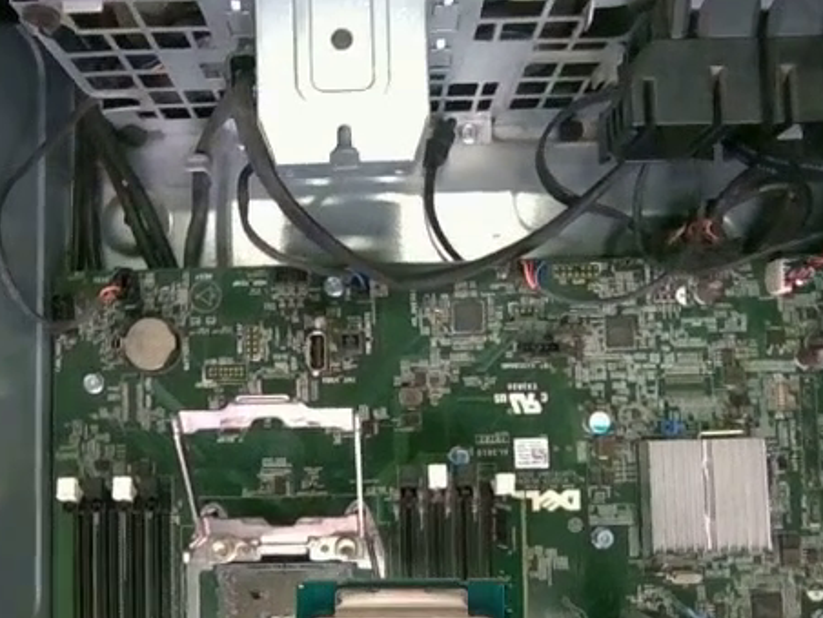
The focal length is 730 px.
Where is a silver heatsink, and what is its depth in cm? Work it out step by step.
Pixel: (703, 485)
Opposite edges: (644, 497), (769, 493)
Size in the image = sqrt((769 - 644)^2 + (497 - 493)^2) = 125 px
Actual size: about 4.7 cm
Depth = focal length * actual size / size in the image = 730 * 4.7 / 125 = 27.4 cm
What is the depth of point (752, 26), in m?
0.208
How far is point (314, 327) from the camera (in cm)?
28.0
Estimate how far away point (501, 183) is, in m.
0.296
